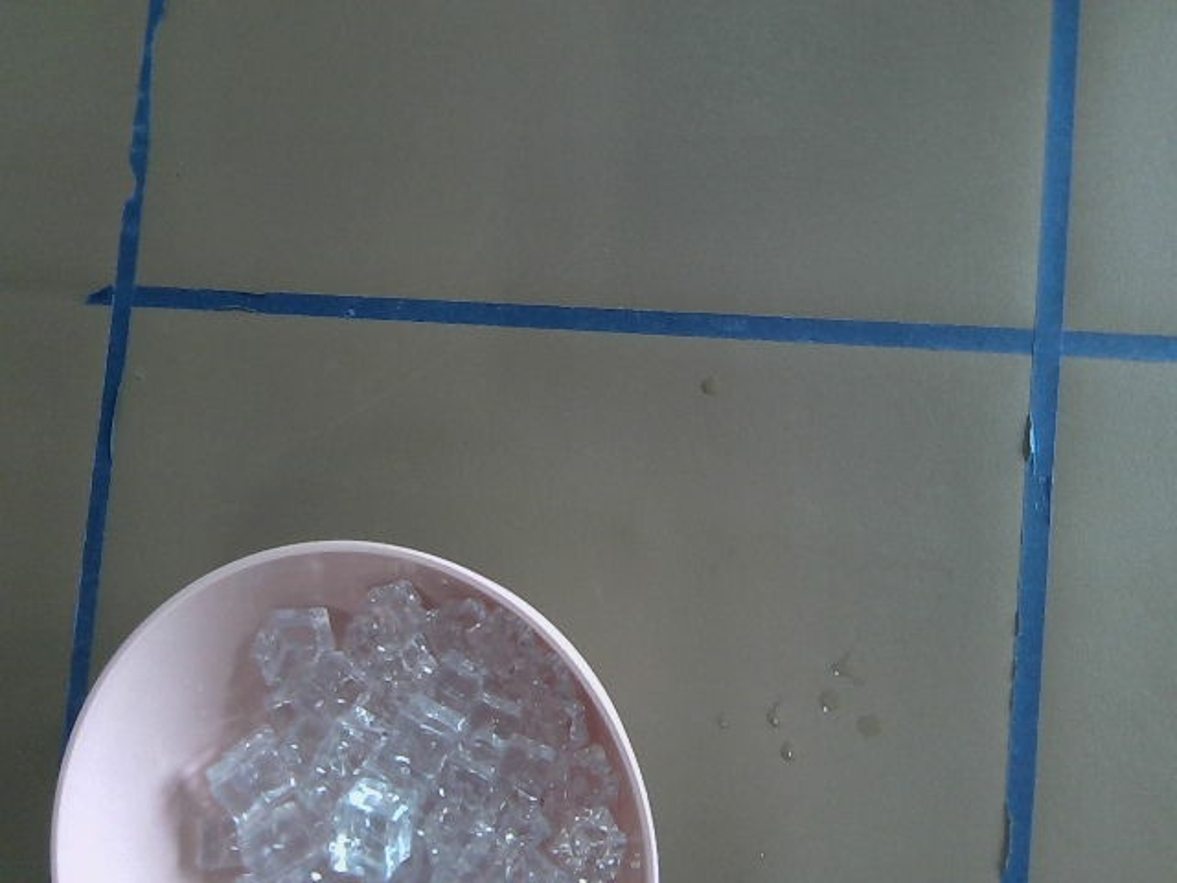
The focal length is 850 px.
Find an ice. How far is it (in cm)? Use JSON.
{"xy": [374, 819], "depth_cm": 29.9}
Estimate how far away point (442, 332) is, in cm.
37.4
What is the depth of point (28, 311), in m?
0.40
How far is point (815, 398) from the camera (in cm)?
34.8
